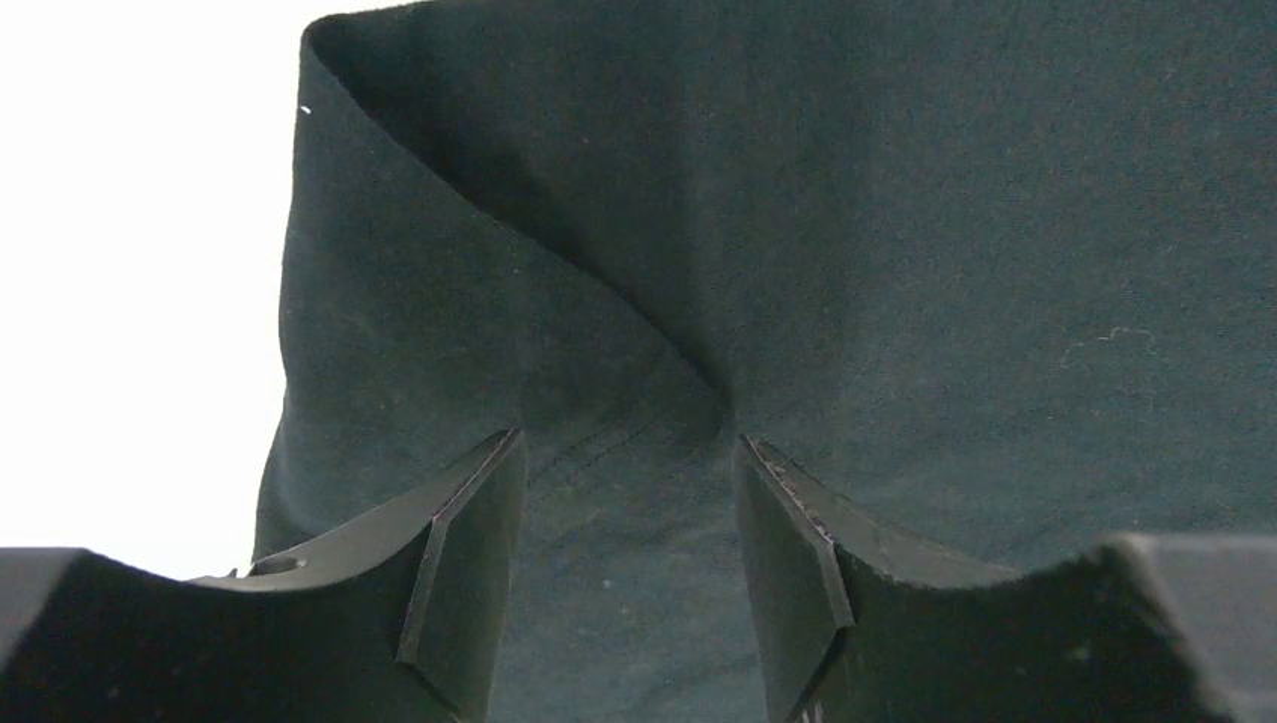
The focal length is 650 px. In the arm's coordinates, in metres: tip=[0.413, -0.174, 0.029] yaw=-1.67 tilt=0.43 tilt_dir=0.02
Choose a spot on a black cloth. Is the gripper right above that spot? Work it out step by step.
Black cloth: pixel (902, 225)
Spot straight below the gripper: (626, 422)
Offset right in the picture ≈ 0.057 m
Offset up in the picture ≈ 0.049 m
Picture right, in the arm's axes = (cos(yaw), sin(yaw)) = (cos(-1.67), sin(-1.67)) = (-0.099, -0.995)
Picture up, in the arm's axes = (-sin(yaw), cos(yaw)) = (0.995, -0.099)
Move = offset right × picture right + offset up × picture up = 0.057 × (-0.099, -0.995) + 0.049 × (0.995, -0.099) = (0.043, -0.062) m
New position = tip + move = (0.413, -0.174) + (0.043, -0.062) = (0.456, -0.236) m
Length of the move = √(0.043² + (-0.062)²) = 0.075 m
Lined up (within 0.02 m)? 0.075 ≥ 0.02, so no
